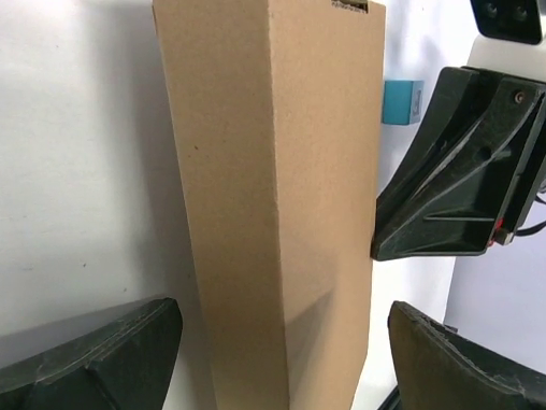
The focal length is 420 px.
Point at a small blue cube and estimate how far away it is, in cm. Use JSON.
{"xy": [403, 97], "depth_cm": 28.7}
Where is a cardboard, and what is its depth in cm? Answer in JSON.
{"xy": [274, 79], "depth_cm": 8.9}
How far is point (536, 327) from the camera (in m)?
0.700
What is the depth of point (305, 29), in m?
0.101
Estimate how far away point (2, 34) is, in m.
0.092
